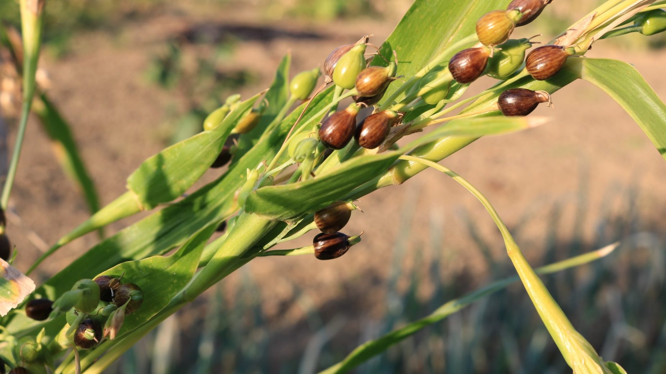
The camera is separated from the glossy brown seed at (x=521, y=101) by 15.7 centimeters.
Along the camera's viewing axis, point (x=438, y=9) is 19.0 centimeters out.
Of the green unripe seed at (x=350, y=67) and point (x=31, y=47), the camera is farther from point (x=31, y=47).
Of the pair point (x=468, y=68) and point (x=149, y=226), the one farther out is point (x=149, y=226).
